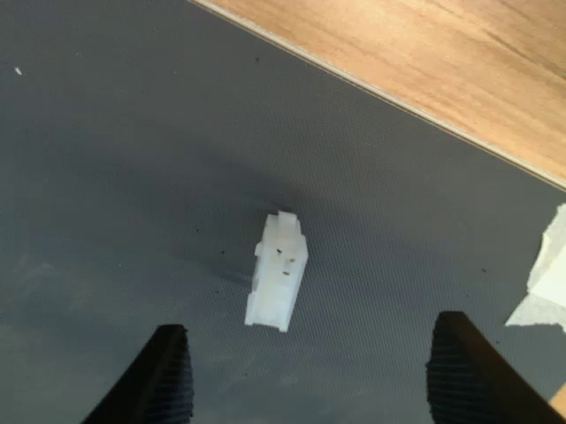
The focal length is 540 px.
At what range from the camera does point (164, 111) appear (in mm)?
148

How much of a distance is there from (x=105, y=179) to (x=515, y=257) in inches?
4.93

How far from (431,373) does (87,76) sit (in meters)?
0.133

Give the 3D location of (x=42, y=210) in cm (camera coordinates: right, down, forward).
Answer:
(-7.0, 0.0, 15.8)

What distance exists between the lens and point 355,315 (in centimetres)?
17.4

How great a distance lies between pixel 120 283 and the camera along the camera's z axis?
168 mm

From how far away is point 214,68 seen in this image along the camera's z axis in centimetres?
14.4

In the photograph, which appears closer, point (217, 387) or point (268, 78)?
point (268, 78)

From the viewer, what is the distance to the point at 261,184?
156mm

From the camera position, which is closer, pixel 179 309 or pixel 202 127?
pixel 202 127

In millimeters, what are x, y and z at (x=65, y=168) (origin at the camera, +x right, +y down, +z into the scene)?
(-62, -12, 153)

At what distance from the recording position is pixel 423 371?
18.3 cm

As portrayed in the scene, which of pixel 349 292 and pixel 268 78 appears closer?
pixel 268 78

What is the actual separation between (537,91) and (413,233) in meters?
0.052

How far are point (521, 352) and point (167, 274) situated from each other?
0.119 meters

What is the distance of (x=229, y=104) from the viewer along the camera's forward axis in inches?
5.81

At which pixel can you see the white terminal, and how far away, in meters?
(279, 270), 0.140 meters

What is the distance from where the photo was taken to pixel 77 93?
0.478ft
